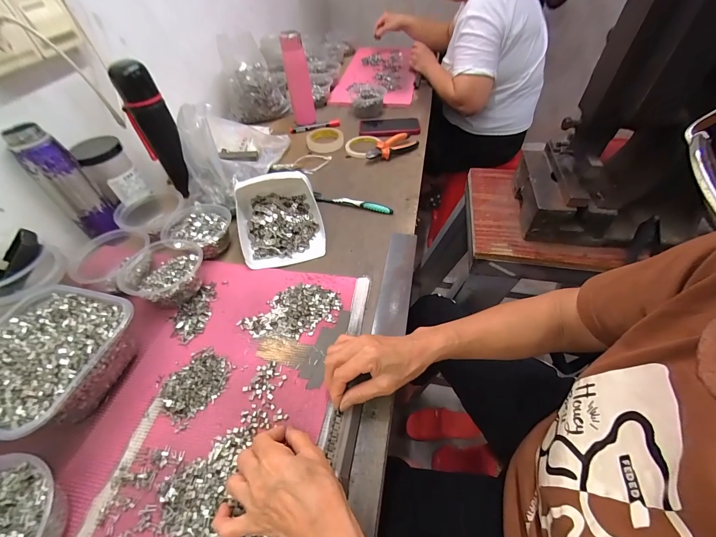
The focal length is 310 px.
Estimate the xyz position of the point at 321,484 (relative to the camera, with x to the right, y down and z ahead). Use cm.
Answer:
(-3.3, 19.4, 27.6)

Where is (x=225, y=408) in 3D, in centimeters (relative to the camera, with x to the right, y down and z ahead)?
(-16.6, 17.5, 38.4)

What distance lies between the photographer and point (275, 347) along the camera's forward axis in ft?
1.424

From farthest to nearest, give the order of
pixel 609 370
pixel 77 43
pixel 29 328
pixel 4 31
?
pixel 77 43 → pixel 4 31 → pixel 29 328 → pixel 609 370

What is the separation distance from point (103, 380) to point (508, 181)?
83.9cm

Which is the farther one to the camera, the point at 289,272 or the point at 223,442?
the point at 289,272

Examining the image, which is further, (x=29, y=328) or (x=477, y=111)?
(x=477, y=111)

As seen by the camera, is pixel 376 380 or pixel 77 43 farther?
pixel 77 43

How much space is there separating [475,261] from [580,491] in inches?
15.91

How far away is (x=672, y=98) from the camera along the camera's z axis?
41.5cm

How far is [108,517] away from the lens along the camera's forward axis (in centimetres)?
31.9

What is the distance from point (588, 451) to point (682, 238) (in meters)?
0.514

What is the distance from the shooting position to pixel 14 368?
36.2 centimetres

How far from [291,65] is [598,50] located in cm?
200.6

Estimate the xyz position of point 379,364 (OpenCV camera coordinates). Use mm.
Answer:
(24, 107, 341)

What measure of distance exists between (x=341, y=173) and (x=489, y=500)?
0.686 metres

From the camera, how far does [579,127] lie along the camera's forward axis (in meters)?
0.510

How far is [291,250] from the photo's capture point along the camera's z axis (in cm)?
55.8

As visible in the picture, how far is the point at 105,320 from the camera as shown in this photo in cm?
39.7

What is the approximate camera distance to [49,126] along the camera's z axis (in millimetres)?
526

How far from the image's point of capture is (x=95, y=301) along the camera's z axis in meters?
0.420

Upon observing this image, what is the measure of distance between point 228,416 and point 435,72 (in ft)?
3.903

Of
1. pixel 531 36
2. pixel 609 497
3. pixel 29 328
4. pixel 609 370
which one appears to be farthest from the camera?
pixel 531 36
